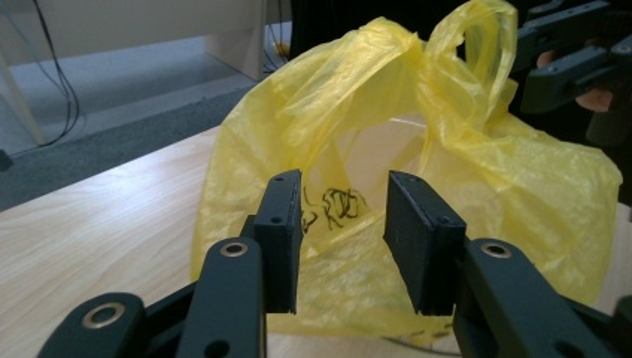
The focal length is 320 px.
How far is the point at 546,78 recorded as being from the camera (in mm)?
158

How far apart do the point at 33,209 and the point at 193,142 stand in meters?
0.180

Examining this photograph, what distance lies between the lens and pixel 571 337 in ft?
0.154

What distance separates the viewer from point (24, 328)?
0.237 meters

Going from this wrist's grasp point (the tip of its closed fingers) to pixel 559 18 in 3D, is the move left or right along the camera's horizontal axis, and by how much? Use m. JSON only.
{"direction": "right", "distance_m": 0.143}

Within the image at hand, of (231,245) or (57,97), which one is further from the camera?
(57,97)

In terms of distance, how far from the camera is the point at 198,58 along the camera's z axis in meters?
2.135

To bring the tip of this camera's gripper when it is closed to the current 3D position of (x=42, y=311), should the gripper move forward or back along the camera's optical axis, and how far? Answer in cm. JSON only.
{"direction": "forward", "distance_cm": 13.5}

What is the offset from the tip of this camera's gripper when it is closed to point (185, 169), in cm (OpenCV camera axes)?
(-16.5, -1.7, 27.4)

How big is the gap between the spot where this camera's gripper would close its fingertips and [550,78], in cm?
12.8

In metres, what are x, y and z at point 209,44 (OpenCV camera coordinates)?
(-0.704, -0.901, 2.157)

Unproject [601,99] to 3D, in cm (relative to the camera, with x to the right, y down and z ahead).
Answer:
(19.3, -5.3, 21.5)

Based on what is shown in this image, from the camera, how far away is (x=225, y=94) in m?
1.833

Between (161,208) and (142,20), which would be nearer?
(161,208)

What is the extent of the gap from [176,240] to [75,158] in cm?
128.2

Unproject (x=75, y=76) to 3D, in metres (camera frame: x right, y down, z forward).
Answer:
(-1.288, -0.547, 1.724)

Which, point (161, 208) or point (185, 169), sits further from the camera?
point (185, 169)

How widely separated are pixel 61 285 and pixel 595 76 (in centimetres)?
39.2

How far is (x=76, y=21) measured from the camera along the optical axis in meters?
1.198

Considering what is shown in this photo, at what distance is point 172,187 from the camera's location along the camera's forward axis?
363 millimetres

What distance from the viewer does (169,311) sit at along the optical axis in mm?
63

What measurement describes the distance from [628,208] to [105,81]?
211.2 centimetres

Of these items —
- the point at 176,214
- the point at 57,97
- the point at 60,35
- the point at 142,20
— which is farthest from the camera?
the point at 57,97

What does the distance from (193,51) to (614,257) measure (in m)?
2.372

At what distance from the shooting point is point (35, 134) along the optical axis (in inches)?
50.94

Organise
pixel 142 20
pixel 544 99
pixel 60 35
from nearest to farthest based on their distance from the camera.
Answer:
1. pixel 544 99
2. pixel 60 35
3. pixel 142 20

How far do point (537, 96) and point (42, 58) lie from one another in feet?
5.110
